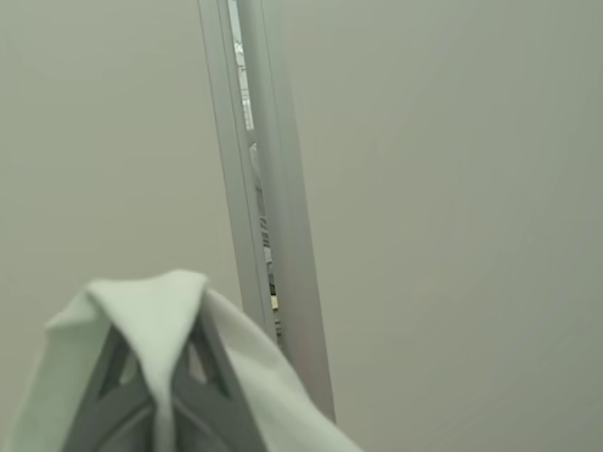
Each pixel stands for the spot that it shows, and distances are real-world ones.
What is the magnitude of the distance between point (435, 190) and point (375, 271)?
0.337 ft

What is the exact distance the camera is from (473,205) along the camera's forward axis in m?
0.637

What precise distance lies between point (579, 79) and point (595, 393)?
0.334m

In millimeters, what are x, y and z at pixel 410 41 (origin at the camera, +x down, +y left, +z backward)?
(-177, -101, -612)

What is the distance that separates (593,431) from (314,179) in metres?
0.422

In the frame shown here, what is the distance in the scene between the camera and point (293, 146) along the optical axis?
558 millimetres

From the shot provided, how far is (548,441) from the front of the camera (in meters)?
0.669

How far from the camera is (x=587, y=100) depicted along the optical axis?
27.53 inches

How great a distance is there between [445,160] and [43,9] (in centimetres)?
39.9

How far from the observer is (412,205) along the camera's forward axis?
60.8 centimetres

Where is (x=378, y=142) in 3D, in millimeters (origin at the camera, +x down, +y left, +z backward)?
(-79, -71, -595)

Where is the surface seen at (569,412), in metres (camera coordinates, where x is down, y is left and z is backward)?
(0.199, -0.281, -0.681)

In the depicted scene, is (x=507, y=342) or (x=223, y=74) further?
(x=507, y=342)

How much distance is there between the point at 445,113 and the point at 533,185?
12.4 centimetres

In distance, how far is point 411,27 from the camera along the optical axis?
613 millimetres

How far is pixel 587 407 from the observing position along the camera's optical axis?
69.1 centimetres

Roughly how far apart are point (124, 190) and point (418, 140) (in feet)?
0.955

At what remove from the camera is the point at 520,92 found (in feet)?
2.179

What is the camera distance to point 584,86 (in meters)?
0.698
